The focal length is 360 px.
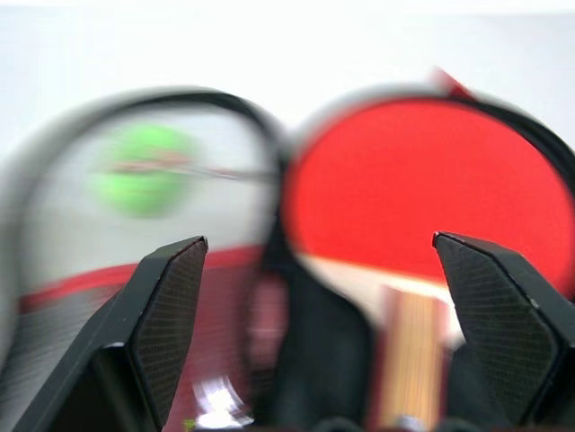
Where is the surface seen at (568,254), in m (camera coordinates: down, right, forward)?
(0.021, 0.159, 0.195)

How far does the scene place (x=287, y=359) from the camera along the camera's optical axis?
0.525ft

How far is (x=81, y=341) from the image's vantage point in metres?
0.060

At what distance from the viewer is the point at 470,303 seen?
88mm

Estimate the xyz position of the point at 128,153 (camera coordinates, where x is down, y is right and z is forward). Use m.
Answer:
(-0.045, -0.110, 0.254)

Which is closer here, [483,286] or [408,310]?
[483,286]

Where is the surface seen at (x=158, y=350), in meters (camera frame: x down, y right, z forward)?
(0.027, -0.025, 0.070)

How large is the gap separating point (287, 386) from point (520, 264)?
112 millimetres

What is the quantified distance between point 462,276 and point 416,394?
0.292 ft

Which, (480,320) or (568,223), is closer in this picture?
(480,320)

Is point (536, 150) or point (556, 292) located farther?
point (536, 150)

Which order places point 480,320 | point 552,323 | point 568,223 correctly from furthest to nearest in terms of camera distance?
point 568,223
point 480,320
point 552,323

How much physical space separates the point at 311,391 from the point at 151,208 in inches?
5.73

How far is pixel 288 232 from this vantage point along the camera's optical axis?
0.201m

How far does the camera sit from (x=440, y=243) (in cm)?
10.5

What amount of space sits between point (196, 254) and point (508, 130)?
0.836 feet

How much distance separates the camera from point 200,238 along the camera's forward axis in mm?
105

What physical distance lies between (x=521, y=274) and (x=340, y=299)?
0.112 metres

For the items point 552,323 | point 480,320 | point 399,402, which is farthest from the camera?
point 399,402

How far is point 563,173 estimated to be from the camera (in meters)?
0.229

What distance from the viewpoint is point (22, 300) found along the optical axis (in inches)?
7.25

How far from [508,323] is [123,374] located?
0.247ft

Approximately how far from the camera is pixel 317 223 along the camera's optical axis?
0.671 ft
